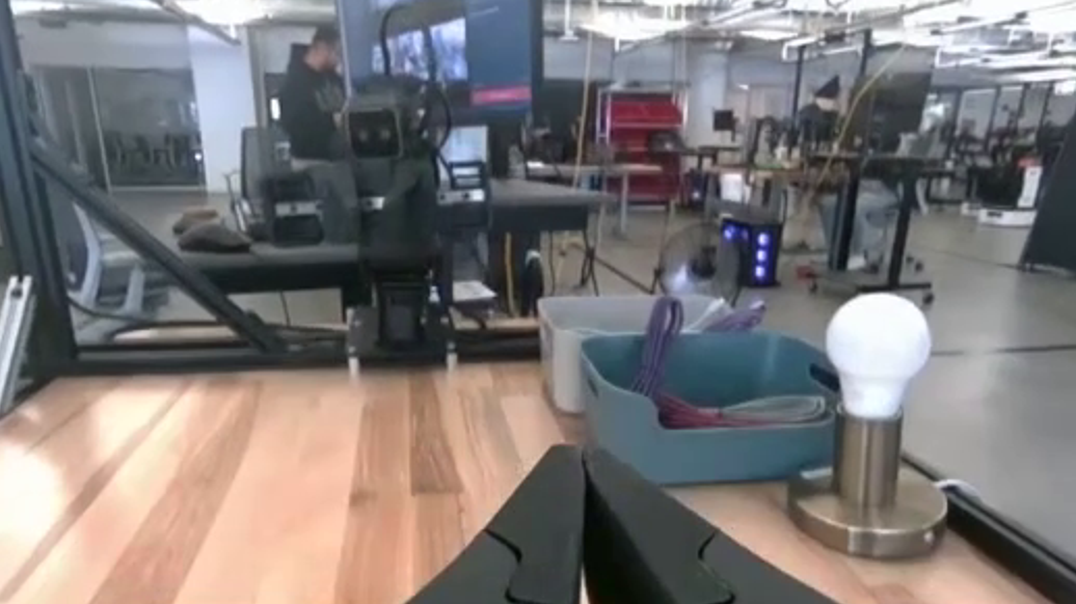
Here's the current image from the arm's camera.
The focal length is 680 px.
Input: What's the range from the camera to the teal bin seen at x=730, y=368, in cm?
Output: about 60.7 centimeters
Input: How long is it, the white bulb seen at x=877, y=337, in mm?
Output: about 76 millimeters
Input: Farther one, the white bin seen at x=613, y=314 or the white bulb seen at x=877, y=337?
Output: the white bin
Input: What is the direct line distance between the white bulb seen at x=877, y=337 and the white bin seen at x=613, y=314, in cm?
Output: about 34.9 centimeters
